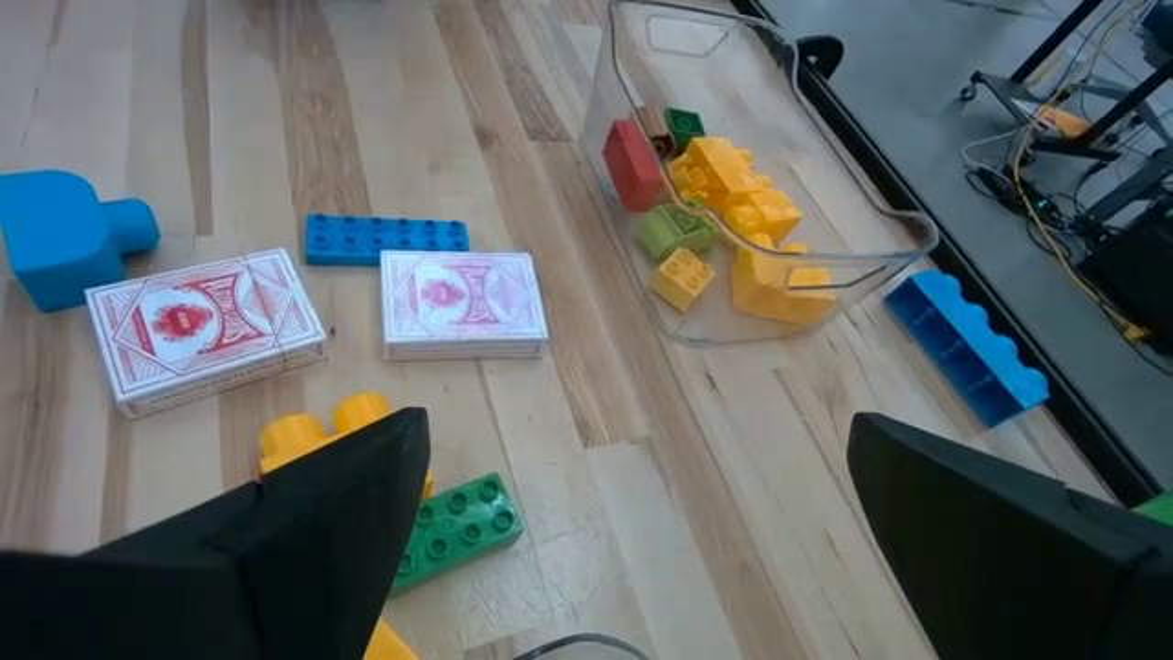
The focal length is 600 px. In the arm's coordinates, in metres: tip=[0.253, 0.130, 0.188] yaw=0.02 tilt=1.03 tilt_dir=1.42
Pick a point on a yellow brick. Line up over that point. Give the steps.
Yellow brick: at (682, 277)
Going straight down, the gripper lands at: (486, 640)
Error right in the picture ≈ 0.102 m
Error up in the picture ≈ 0.218 m
Picture right, in the arm's axes = (cos(yaw), sin(yaw)) = (cos(0.02), sin(0.02)) = (1.000, 0.020)
Picture up, in the arm's axes = (-sin(yaw), cos(yaw)) = (-0.020, 1.000)
Move = error right × picture right + error up × picture up = 0.102 × (1.000, 0.020) + 0.218 × (-0.020, 1.000) = (0.098, 0.220) m
Target = tip + move = (0.253, 0.130) + (0.098, 0.220) = (0.351, 0.350) m
Length of the move = √(0.098² + 0.220²) = 0.241 m
Lined up before moving (within 0.02 m)? 0.241 ≥ 0.02, so no
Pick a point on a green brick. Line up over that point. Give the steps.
Green brick: at (470, 525)
Going straight down, the gripper lands at: (486, 640)
Error right in the picture ≈ -0.015 m
Error up in the picture ≈ 0.044 m
Picture right, in the arm's axes = (cos(yaw), sin(yaw)) = (cos(0.02), sin(0.02)) = (1.000, 0.020)
Picture up, in the arm's axes = (-sin(yaw), cos(yaw)) = (-0.020, 1.000)
Move = error right × picture right + error up × picture up = -0.015 × (1.000, 0.020) + 0.044 × (-0.020, 1.000) = (-0.016, 0.044) m
Target = tip + move = (0.253, 0.130) + (-0.016, 0.044) = (0.237, 0.174) m
Length of the move = √((-0.016)² + 0.044²) = 0.047 m
Lined up before moving (within 0.02 m)? 0.047 ≥ 0.02, so no
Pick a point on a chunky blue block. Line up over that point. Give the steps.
Chunky blue block: at (70, 231)
Going straight down, the gripper lands at: (486, 640)
Error right in the picture ≈ -0.223 m
Error up in the picture ≈ 0.157 m
Picture right, in the arm's axes = (cos(yaw), sin(yaw)) = (cos(0.02), sin(0.02)) = (1.000, 0.020)
Picture up, in the arm's axes = (-sin(yaw), cos(yaw)) = (-0.020, 1.000)
Move = error right × picture right + error up × picture up = -0.223 × (1.000, 0.020) + 0.157 × (-0.020, 1.000) = (-0.226, 0.153) m
Target = tip + move = (0.253, 0.130) + (-0.226, 0.153) = (0.027, 0.283) m
Length of the move = √((-0.226)² + 0.153²) = 0.273 m
Lined up before moving (within 0.02 m)? 0.273 ≥ 0.02, so no
